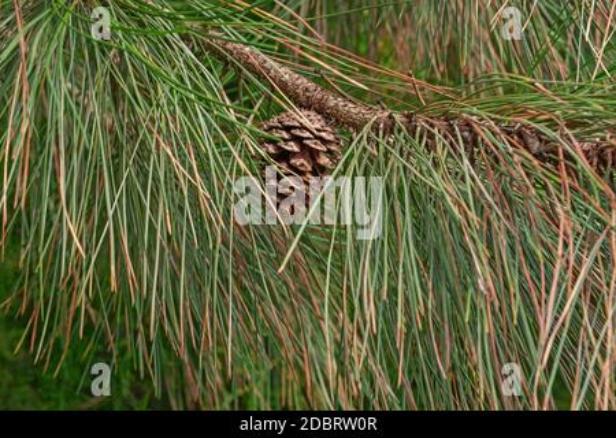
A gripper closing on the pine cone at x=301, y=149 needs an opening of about 6.4 cm.
